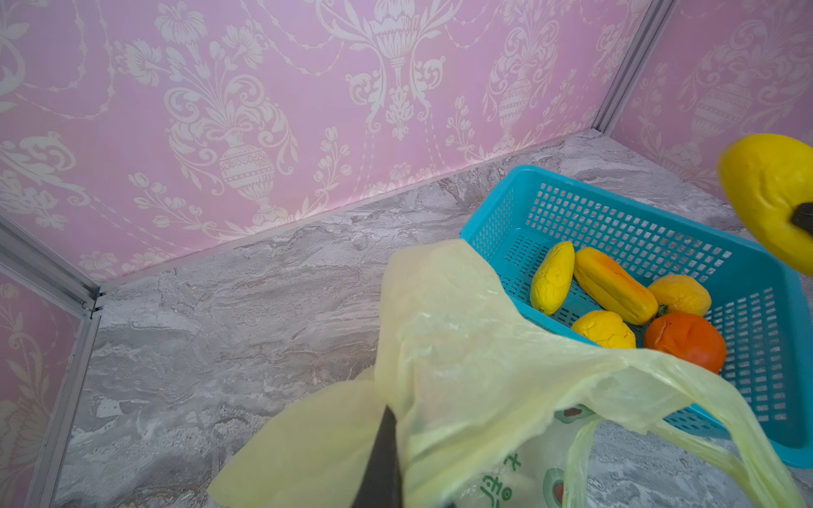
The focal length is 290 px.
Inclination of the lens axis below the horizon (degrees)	50
